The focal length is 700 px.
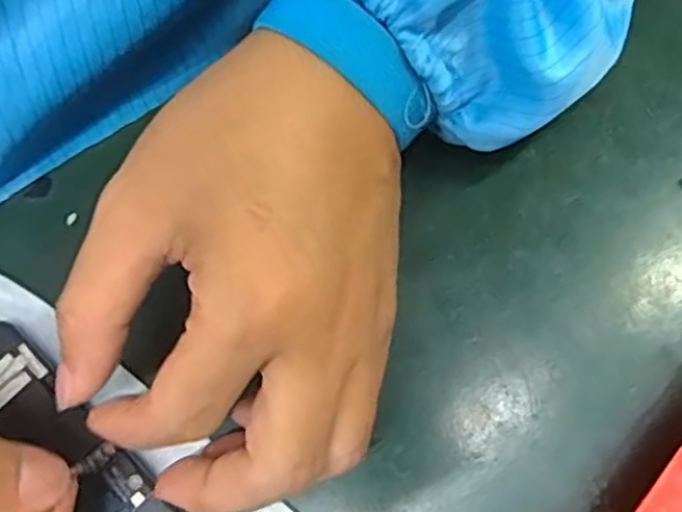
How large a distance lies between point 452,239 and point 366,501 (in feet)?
0.31

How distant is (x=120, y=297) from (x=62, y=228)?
0.08 m

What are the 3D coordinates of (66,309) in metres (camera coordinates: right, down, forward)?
(-0.076, 0.015, 0.208)

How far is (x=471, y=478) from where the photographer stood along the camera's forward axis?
0.23 m

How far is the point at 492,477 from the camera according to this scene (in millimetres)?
233

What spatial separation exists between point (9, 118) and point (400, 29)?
0.15m

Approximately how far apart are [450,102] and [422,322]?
76mm

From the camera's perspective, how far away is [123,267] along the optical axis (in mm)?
203

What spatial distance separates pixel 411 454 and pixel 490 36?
13.9cm

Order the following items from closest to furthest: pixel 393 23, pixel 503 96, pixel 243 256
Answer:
pixel 243 256, pixel 393 23, pixel 503 96

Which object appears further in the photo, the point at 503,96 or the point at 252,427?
the point at 503,96

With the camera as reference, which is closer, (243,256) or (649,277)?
(243,256)

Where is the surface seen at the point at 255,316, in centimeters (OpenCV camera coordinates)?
(-2.1, 1.5, 17.7)

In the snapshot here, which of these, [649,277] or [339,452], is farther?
[649,277]

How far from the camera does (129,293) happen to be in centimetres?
20.8

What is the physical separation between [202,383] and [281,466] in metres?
0.03

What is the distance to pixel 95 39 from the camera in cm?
26.0

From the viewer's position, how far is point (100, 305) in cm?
20.5

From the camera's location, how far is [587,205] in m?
0.25

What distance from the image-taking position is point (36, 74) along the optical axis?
26.3cm

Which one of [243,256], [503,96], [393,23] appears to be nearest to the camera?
[243,256]

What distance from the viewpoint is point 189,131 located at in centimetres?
19.4

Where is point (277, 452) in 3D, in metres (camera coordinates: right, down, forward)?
(-0.016, 0.052, 0.192)
